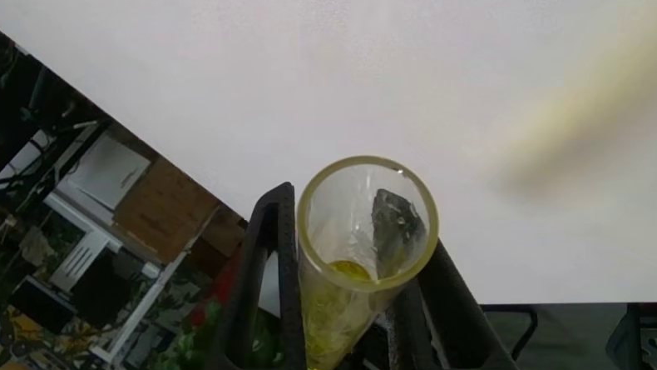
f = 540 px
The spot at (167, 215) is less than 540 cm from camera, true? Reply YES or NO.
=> YES
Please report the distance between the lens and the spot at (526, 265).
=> 28.8 cm
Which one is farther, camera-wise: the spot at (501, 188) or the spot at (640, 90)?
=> The spot at (501, 188)
